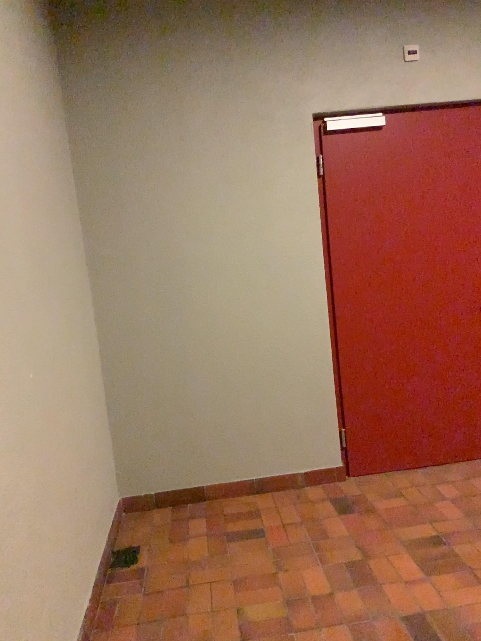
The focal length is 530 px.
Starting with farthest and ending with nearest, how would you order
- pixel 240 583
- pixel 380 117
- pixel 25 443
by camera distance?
pixel 380 117 > pixel 240 583 > pixel 25 443

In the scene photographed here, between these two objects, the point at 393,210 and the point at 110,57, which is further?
the point at 393,210

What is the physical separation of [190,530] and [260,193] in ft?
6.22

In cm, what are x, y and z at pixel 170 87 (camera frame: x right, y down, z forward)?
(-38, -125, 294)

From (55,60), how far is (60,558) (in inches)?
92.5

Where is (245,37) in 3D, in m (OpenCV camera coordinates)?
(0.03, -1.53, 2.95)

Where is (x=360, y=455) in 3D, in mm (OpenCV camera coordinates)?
(754, 884, 3307)

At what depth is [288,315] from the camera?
10.3 ft

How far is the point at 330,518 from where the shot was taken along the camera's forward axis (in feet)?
9.21

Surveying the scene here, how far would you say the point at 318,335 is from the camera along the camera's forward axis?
10.4 ft

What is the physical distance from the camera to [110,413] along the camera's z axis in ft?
10.1

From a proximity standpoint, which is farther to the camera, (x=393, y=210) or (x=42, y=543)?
(x=393, y=210)

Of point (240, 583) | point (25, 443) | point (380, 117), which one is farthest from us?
point (380, 117)

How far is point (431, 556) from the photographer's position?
2.38 m

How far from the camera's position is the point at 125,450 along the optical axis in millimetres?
3127

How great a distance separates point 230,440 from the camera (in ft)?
10.5

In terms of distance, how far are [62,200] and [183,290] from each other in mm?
837

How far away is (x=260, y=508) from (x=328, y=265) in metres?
1.45

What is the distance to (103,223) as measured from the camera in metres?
2.97

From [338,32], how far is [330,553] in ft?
9.03

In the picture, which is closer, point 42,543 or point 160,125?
point 42,543

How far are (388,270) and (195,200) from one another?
1221mm

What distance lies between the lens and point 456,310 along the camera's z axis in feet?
10.7
